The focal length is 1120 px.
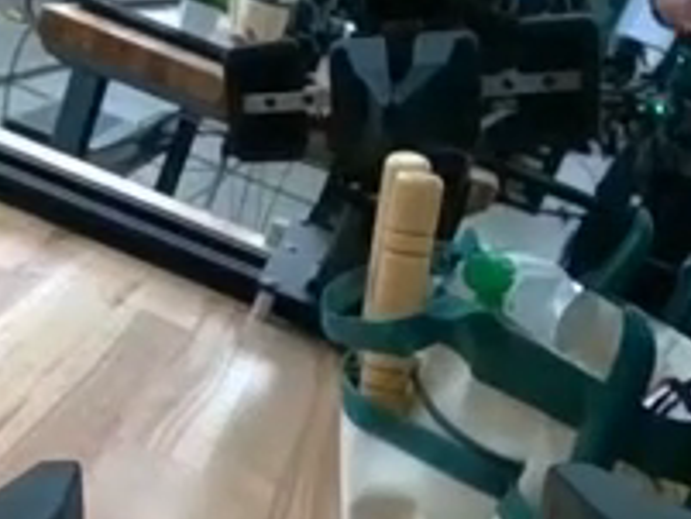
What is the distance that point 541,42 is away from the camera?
22.80 inches

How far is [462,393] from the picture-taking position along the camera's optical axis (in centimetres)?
37.3

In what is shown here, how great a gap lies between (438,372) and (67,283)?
35.5 cm

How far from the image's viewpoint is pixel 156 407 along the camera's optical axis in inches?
22.04

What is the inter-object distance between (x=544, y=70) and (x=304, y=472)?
0.773ft

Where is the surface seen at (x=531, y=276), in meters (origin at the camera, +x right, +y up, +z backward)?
(0.066, -0.007, -0.419)

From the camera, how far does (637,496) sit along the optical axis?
0.316 ft

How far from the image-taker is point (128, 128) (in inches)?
86.19

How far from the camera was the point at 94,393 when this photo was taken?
54.5cm

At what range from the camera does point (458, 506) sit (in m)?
0.364

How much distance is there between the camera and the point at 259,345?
69.8 centimetres

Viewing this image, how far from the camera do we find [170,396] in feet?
1.905

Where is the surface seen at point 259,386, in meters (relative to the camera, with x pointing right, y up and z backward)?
(-0.051, -0.074, -0.638)

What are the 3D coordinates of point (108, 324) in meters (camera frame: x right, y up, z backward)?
(-0.139, -0.038, -0.638)
